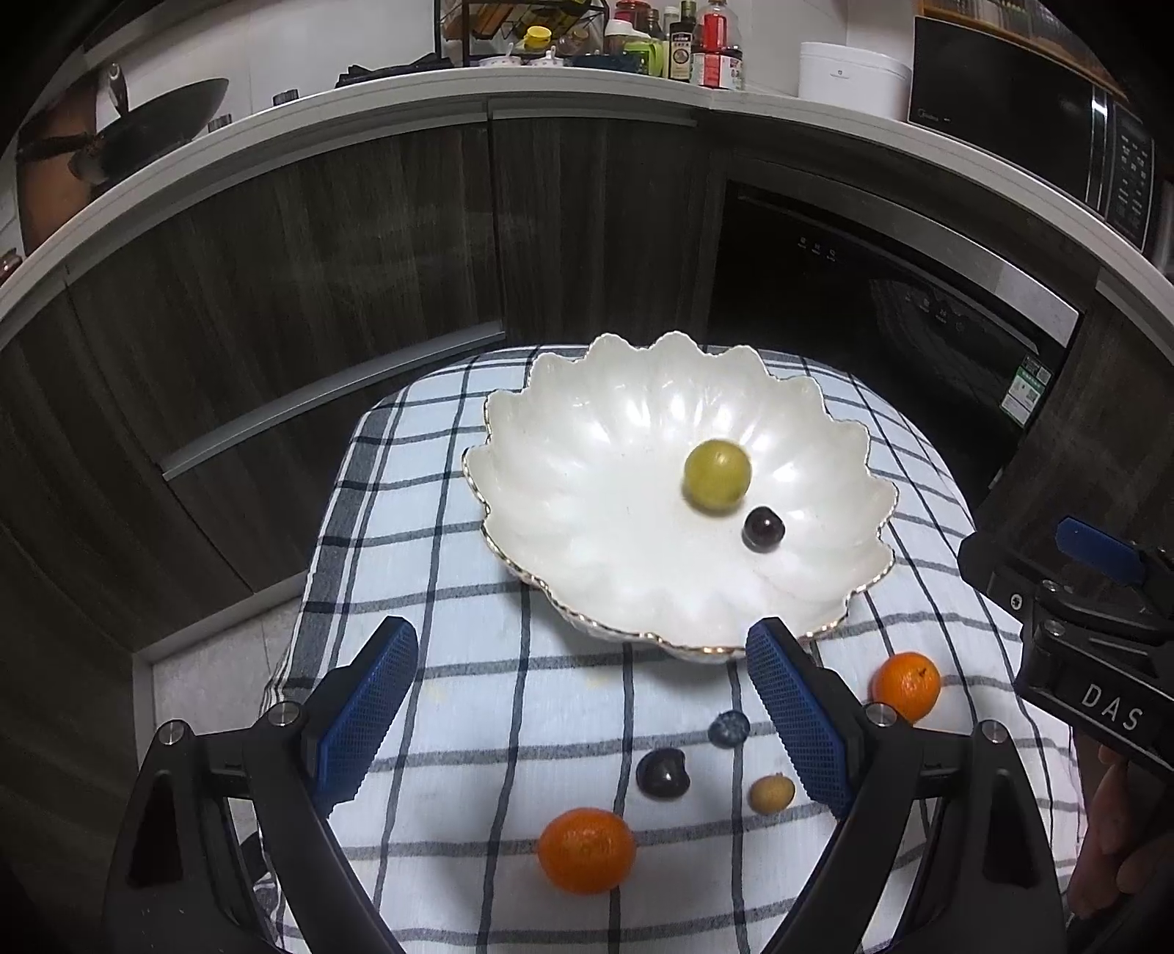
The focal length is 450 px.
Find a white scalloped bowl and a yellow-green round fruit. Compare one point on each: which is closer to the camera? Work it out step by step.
White scalloped bowl: at (577, 472), depth ≈ 34.0 cm
Yellow-green round fruit: at (715, 485), depth ≈ 30.0 cm
Compare the depths: 30.0 < 34.0
Answer: yellow-green round fruit
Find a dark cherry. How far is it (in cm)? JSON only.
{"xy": [662, 776], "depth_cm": 18.3}
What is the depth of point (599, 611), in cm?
24.4
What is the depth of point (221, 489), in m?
0.530
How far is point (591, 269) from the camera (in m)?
0.651
